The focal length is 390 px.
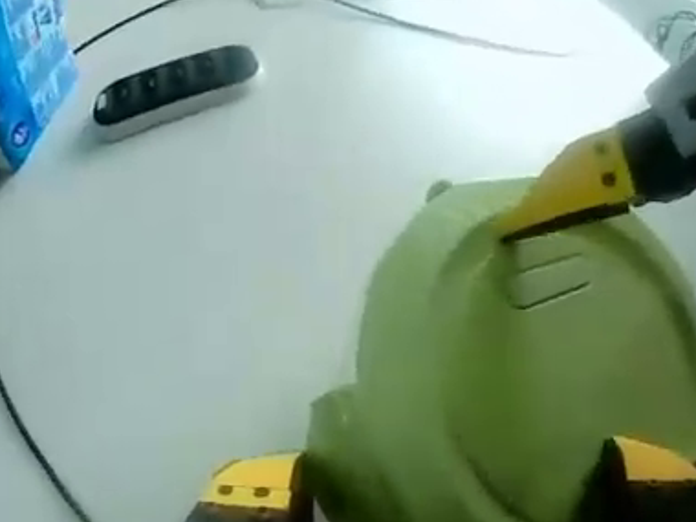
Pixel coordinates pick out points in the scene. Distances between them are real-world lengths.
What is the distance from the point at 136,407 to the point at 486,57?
1.262 feet

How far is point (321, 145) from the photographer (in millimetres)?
233

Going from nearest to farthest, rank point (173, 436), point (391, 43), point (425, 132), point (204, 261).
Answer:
point (173, 436) < point (204, 261) < point (425, 132) < point (391, 43)

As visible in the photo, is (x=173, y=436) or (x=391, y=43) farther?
(x=391, y=43)

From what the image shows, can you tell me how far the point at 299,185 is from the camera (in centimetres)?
21.7

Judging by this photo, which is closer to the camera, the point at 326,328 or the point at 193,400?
the point at 193,400

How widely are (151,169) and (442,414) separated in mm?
212

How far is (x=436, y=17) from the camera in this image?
0.347 m

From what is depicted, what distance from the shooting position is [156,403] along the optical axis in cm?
15.4

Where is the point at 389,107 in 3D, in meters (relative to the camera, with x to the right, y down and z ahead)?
(0.024, -0.109, 0.260)

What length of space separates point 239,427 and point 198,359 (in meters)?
0.036

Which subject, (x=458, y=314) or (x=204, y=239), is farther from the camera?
(x=204, y=239)

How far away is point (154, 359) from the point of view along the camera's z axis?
0.535 feet

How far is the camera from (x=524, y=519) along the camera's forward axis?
0.080m

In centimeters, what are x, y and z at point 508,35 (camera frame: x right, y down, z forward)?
(16.3, -26.4, 36.1)

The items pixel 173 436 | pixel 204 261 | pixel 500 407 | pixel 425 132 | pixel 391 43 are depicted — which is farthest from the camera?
pixel 391 43

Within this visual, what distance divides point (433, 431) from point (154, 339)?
139 mm

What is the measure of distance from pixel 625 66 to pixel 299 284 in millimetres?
569

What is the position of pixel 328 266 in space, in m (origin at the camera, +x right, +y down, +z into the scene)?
(-0.010, 0.003, 0.196)

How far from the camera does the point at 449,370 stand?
0.099 metres

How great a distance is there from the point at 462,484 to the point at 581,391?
5.2 centimetres

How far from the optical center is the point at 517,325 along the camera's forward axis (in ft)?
0.353

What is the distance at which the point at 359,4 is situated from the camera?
1.102 ft
